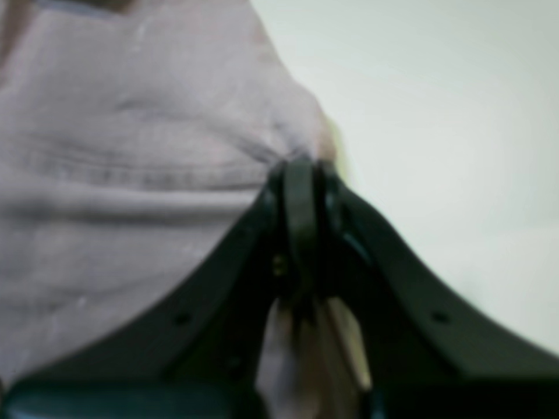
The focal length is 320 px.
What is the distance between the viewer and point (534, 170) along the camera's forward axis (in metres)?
0.10

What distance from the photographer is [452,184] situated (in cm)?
10.0

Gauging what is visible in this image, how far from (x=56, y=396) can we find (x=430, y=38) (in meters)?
0.14

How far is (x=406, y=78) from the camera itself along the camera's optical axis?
109 mm

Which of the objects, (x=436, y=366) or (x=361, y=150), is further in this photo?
(x=361, y=150)

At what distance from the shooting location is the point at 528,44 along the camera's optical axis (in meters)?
0.11

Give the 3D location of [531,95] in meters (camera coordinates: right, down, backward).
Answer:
(0.088, -0.040, -0.102)

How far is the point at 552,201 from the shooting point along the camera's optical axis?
0.310 ft

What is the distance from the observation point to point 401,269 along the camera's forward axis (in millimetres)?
68

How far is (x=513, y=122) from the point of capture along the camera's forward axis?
0.10 meters

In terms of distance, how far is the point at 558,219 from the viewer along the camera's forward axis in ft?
0.31

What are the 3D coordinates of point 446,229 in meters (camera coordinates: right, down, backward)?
(0.054, 0.006, -0.098)

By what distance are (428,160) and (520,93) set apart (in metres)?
0.04

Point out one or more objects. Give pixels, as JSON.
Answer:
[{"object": "t-shirt", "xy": [87, 175]}]

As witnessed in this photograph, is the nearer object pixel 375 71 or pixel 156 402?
pixel 156 402

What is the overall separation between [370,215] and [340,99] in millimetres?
48

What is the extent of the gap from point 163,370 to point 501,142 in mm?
115
